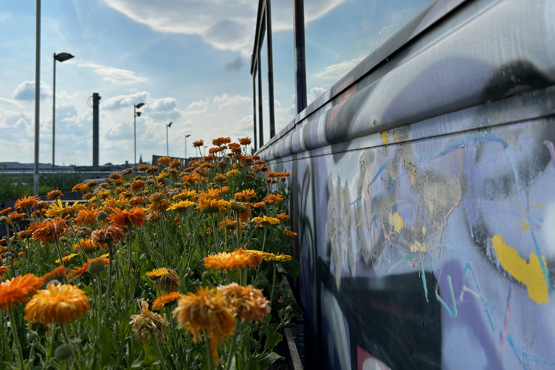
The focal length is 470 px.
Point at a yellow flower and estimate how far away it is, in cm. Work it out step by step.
Location: (205, 316)
Edge pixels: (184, 295), (227, 337)
Size in the image = sqrt((227 - 184)^2 + (337 - 295)^2) = 60 px
Actual size ≈ 4.2 cm
Depth = focal length * actual size / size in the image = 470 * 4.2 / 60 = 32.9 cm
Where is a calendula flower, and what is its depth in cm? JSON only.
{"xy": [4, 294], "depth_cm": 40.6}
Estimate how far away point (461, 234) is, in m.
0.350
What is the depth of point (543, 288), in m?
0.273
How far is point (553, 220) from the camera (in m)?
0.267
